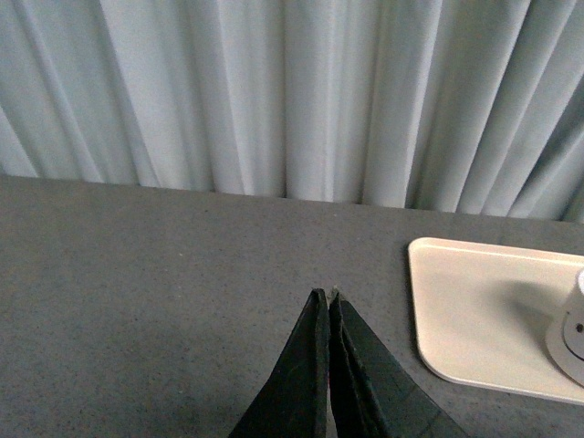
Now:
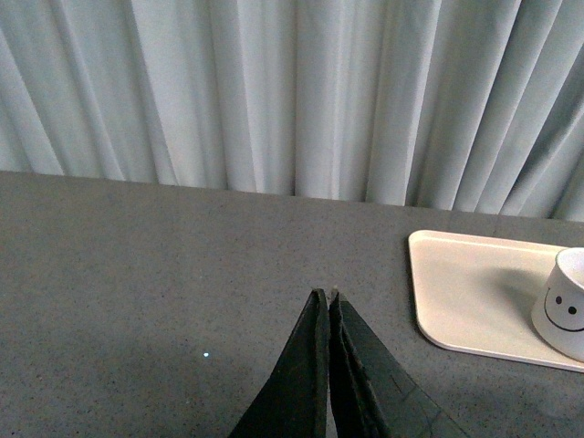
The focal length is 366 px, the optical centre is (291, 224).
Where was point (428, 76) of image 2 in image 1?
[430, 67]
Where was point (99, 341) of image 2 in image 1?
[60, 377]
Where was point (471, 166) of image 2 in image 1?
[477, 166]
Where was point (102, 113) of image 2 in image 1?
[74, 111]
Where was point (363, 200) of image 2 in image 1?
[359, 202]
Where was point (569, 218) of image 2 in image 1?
[582, 220]
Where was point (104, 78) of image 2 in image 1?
[74, 73]
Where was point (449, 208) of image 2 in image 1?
[452, 210]
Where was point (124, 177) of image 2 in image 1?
[102, 179]
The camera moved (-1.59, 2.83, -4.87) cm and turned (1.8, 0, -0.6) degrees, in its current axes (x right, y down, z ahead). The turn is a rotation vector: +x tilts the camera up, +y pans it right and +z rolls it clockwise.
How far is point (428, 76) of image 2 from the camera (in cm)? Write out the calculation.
Same point in image 1: (430, 67)
Lens distortion: small
Without the rotation = (430, 67) rotated by (-1.8, 0, 0.6) degrees = (430, 82)
Parallax in y = 82 − 76 = 6 px, too small to triangulate
Depth by eye ≈ 55.0 cm
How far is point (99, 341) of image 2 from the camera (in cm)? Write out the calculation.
Same point in image 1: (60, 377)
Lens distortion: small
Without the rotation = (60, 377) rotated by (-1.8, 0, 0.6) degrees = (55, 388)
Parallax in y = 388 − 341 = 47 px
Pixels from centre = 388 − 224 = 164 px
Depth = (focal length × move down − pixels from centre × move ahead) / parallax = (366 × 2.83 − 164 × (-4.87)) / 47 = (1035.78 − (-798.68)) / 47 = 1834.46 / 47 = 39.0 cm
